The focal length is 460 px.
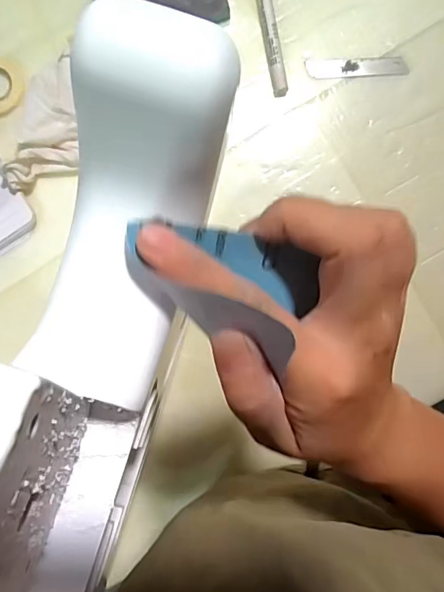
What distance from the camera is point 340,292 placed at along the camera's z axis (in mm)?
152

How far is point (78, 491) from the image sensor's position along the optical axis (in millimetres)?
145

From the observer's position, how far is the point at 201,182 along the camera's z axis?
0.474ft

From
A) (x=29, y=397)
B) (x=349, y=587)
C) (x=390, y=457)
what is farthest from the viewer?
(x=390, y=457)

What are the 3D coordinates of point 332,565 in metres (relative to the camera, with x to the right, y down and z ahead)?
(0.046, 0.113, 0.190)

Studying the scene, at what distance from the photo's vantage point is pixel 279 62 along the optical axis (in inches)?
17.38

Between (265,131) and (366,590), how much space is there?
0.401 meters

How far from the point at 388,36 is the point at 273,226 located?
406 mm

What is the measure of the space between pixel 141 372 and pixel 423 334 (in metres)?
0.402

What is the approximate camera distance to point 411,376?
468 millimetres

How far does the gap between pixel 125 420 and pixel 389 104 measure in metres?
0.432

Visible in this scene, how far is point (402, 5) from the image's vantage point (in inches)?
18.11

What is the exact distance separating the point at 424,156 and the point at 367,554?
0.389 m

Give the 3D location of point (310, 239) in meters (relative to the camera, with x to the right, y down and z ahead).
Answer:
(0.029, -0.018, 0.149)

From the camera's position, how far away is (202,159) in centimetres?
13.6

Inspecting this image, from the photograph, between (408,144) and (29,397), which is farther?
(408,144)

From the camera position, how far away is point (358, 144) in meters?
0.462

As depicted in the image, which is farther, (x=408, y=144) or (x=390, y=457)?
(x=408, y=144)

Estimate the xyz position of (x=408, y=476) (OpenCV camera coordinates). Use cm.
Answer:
(8.8, 8.5, 21.6)

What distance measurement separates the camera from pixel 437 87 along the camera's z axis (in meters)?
0.460

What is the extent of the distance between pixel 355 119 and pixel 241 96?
0.379 feet

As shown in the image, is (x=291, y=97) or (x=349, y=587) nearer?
(x=349, y=587)

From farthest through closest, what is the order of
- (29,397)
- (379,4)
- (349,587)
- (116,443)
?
(379,4) → (349,587) → (116,443) → (29,397)
